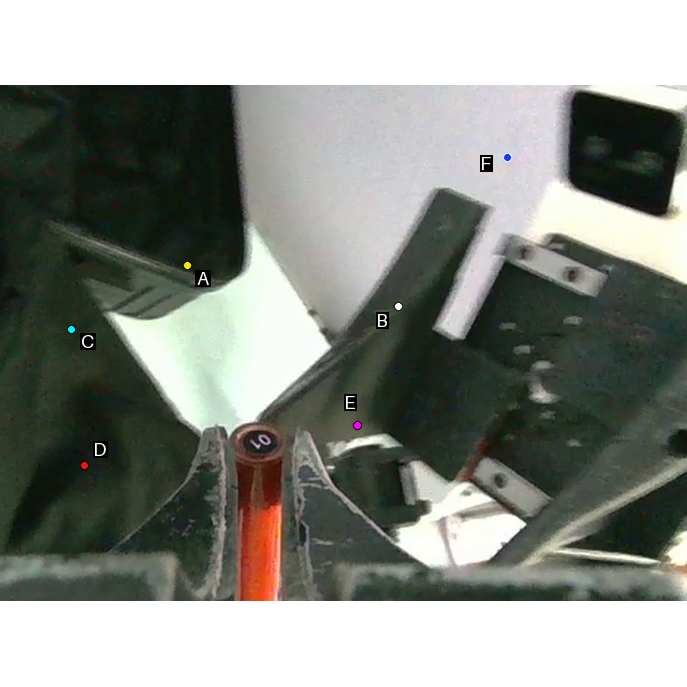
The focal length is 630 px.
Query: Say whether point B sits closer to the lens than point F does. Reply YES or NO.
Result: YES.
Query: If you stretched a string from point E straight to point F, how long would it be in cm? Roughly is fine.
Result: 56
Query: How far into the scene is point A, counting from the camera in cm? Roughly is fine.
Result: 54
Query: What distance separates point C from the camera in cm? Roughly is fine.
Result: 36
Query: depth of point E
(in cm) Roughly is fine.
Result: 25
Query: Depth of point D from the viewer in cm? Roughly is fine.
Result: 33
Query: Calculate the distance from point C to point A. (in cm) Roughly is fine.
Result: 19
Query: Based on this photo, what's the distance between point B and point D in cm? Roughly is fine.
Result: 21
